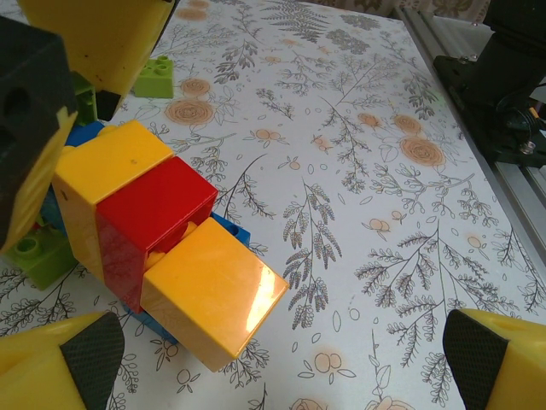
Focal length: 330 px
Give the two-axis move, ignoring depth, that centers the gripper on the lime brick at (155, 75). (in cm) Left 10.2 cm and up 4.9 cm.
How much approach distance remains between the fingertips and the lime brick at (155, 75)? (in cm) 22.3 cm.
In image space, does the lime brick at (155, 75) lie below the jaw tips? No.
